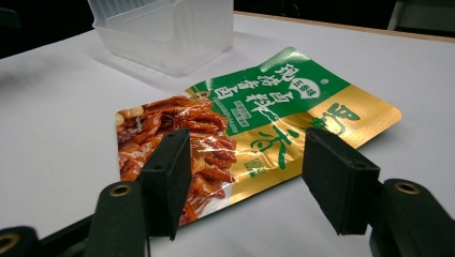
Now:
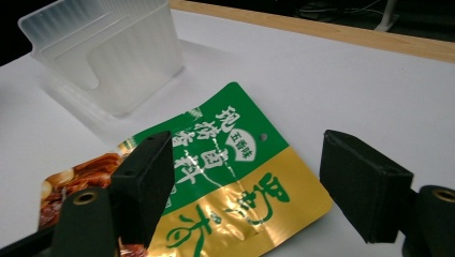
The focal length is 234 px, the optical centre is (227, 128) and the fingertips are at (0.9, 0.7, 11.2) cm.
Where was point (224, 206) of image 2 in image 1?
[298, 126]
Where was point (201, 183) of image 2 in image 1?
[274, 111]
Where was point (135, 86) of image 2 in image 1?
[197, 49]
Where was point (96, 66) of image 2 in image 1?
[176, 19]
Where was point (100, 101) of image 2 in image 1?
[166, 57]
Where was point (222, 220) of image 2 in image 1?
[299, 135]
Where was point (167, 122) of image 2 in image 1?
[230, 75]
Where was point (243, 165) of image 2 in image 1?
[309, 100]
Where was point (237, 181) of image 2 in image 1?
[306, 111]
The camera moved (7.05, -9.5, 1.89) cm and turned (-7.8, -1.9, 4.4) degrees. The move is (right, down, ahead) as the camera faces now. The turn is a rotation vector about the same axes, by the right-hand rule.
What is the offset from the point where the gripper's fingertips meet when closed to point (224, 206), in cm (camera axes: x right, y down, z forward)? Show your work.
In image 1: (298, 126)
Lens distortion: small
With the camera's turn undone = (298, 126) rotated by (7.8, 1.9, -4.4) degrees = (306, 88)
Parallax in y = 88 - 206 = -118 px
Pixels from centre = 88 - 128 = -40 px
Depth = (focal length · move down - pixels from centre · move ahead) / parallax = (234 · (-9.5) - (-40) · 1.89) / (-118) = (-2223 - (-75.6)) / (-118) = -2147.4 / (-118) = 18.2 cm
Right of the camera = (x - centre x) · depth / focal length = (224 - 227) · 18.2 / 234 = -0.2 cm
Down from the camera = (y - centre y) · depth / focal length = (206 - 128) · 18.2 / 234 = 6.1 cm
Offset = (right, down, depth) - fingertips = (-0.2, 6.1, 18.2) - (0.9, 0.7, 11.2) = (-1.1, 5.4, 7.0) cm
Would the fingertips close on that exact spot? no
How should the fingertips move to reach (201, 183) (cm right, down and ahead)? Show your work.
In image 1: (274, 111)
Lens distortion: small
With the camera's turn undone = (274, 111) rotated by (7.8, 1.9, -4.4) degrees = (280, 74)
Parallax in y = 74 - 183 = -109 px
Pixels from centre = 74 - 128 = -54 px
Depth = (focal length · move down - pixels from centre · move ahead) / parallax = (234 · (-9.5) - (-54) · 1.89) / (-109) = (-2223 - (-102.06)) / (-109) = -2120.94 / (-109) = 19.5 cm
Right of the camera = (x - centre x) · depth / focal length = (201 - 227) · 19.5 / 234 = -2.2 cm
Down from the camera = (y - centre y) · depth / focal length = (183 - 128) · 19.5 / 234 = 4.6 cm
Offset = (right, down, depth) - fingertips = (-2.2, 4.6, 19.5) - (0.9, 0.7, 11.2) = (-3.1, 3.9, 8.3) cm
Would the fingertips close on that exact spot? no
